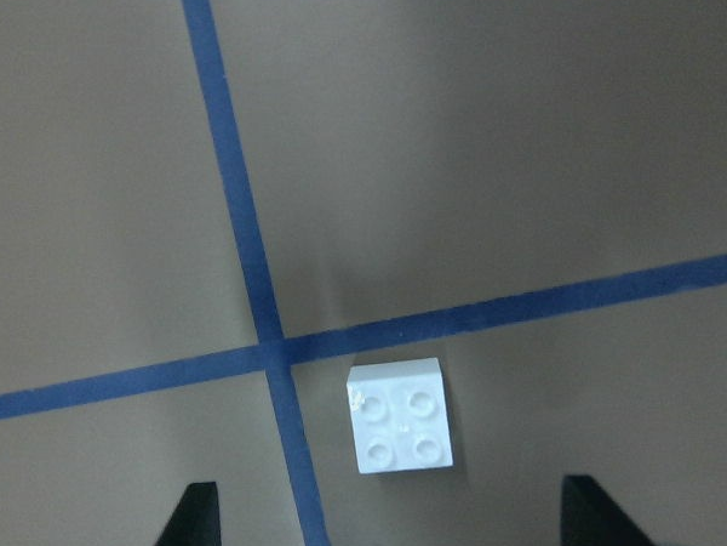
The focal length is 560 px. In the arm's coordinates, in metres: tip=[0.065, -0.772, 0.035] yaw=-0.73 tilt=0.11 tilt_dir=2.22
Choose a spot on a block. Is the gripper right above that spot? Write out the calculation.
Block: pixel (394, 397)
Going straight down, the gripper lands at: (388, 461)
Gap right in the image ≈ 0.003 m
Gap up in the image ≈ 0.021 m
Image right, in the arm's axes = (cos(yaw), sin(yaw)) = (cos(-0.73), sin(-0.73)) = (0.745, -0.667)
Image up, in the arm's axes = (-sin(yaw), cos(yaw)) = (0.667, 0.745)
Move = gap right × image right + gap up × image up = 0.003 × (0.745, -0.667) + 0.021 × (0.667, 0.745) = (0.016, 0.014) m
Target = tip + move = (0.065, -0.772) + (0.016, 0.014) = (0.081, -0.758) m
Length of the move = √(0.016² + 0.014²) = 0.021 m
Lined up (within 0.02 m)? 0.021 ≥ 0.02, so no
